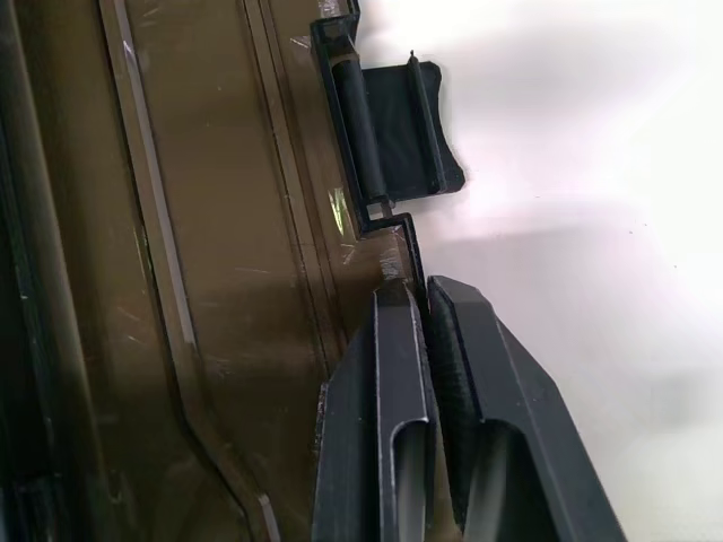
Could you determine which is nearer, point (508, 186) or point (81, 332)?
point (81, 332)

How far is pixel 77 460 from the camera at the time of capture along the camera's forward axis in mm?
87

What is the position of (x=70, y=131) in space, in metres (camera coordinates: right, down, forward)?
(-0.064, -0.031, 0.099)

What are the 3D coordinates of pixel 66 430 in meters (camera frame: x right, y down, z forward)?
(-0.058, 0.032, 0.087)

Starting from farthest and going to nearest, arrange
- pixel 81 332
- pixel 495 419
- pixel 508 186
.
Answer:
pixel 508 186, pixel 81 332, pixel 495 419

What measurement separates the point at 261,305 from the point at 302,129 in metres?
0.043

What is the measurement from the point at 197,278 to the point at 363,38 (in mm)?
74

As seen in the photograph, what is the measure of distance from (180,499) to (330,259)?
5.9 cm

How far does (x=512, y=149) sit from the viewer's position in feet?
0.383

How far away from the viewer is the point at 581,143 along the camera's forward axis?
4.69 inches

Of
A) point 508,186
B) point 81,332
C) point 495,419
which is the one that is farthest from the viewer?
point 508,186

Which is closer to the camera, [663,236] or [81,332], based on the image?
[81,332]

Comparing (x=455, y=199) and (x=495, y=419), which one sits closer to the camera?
(x=495, y=419)

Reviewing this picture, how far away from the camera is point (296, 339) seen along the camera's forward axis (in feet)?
0.324

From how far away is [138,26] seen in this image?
0.107m

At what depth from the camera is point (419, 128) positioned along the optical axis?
111 mm

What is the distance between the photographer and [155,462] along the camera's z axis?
90 mm

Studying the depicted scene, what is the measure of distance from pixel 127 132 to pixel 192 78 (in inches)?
0.79

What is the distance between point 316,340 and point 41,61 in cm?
9.0

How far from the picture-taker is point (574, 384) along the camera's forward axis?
0.362ft

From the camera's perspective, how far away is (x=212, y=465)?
0.091 metres

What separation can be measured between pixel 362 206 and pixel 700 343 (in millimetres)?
96

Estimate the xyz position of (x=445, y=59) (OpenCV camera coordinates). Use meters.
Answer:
(0.024, -0.056, 0.117)
